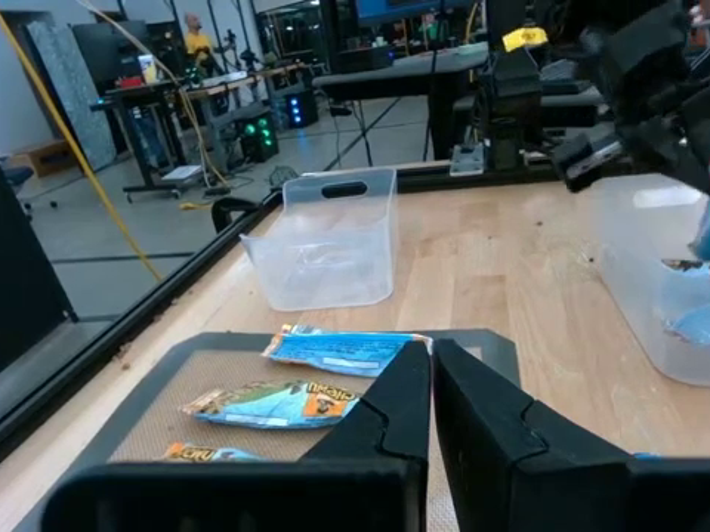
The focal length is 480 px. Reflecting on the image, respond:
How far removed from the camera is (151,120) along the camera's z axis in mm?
4299

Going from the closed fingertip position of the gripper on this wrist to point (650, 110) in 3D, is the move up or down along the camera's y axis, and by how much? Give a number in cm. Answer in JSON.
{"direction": "up", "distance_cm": 14.6}

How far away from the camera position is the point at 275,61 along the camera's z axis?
484.0 centimetres

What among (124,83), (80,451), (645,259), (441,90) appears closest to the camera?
(645,259)

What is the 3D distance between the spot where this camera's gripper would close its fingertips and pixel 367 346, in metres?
0.269

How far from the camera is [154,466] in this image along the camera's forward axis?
36mm

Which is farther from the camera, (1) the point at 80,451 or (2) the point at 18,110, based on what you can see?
(2) the point at 18,110

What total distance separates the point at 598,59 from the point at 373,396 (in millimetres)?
415

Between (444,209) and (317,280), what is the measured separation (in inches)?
10.48

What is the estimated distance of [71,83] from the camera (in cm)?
487.9

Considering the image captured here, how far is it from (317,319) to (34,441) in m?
0.236

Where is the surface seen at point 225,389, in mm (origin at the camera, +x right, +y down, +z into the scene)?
(-98, 94, 368)

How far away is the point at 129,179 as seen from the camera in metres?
4.845

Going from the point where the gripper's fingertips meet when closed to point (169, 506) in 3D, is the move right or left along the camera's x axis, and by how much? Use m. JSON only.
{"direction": "left", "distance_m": 0.030}

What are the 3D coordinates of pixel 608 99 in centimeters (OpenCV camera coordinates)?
(21.3, -14.0, 38.9)

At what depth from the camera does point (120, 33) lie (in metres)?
3.673

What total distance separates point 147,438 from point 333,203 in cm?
38.1

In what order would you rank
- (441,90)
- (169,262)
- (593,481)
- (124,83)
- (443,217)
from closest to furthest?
1. (593,481)
2. (443,217)
3. (441,90)
4. (169,262)
5. (124,83)

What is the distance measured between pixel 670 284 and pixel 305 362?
0.259 m

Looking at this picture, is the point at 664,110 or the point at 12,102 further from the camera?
the point at 12,102

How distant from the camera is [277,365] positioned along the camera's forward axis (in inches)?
15.44

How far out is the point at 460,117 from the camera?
1009 millimetres

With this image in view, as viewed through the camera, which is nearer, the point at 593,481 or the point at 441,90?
the point at 593,481

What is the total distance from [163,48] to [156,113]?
1.821 feet

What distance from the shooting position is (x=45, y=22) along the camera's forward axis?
4708 mm

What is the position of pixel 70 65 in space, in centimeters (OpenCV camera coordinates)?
(-280.3, -197.7, 485.7)

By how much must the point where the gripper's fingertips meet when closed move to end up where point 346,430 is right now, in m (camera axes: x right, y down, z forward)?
(-0.017, 0.002, -0.043)
